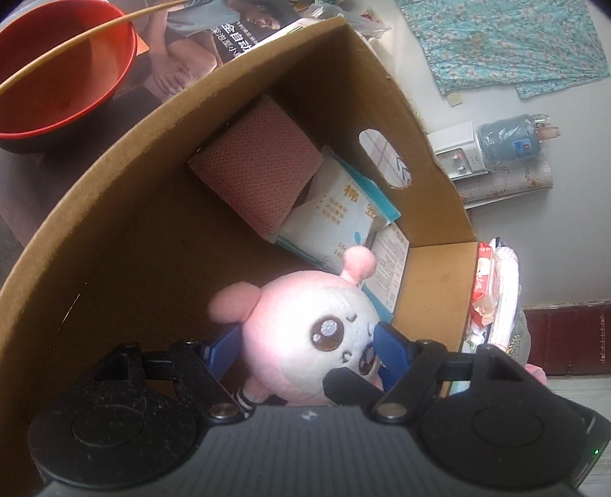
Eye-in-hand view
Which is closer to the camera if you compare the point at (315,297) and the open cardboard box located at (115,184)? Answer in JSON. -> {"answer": "open cardboard box located at (115,184)"}
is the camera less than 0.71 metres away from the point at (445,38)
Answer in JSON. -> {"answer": false}
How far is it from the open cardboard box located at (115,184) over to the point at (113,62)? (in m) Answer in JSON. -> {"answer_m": 0.185}
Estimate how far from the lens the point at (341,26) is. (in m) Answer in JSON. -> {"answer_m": 0.158}
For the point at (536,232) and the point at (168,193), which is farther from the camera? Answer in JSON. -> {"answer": "point at (536,232)"}
